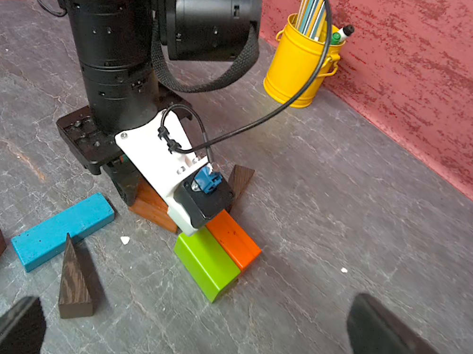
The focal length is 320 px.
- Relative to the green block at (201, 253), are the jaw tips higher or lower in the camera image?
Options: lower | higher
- lower
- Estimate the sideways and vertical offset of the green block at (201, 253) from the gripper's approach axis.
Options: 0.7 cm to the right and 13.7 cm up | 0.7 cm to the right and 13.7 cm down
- 0.7 cm to the right and 13.7 cm down
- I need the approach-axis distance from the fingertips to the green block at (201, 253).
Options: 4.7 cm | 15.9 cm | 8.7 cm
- 15.9 cm
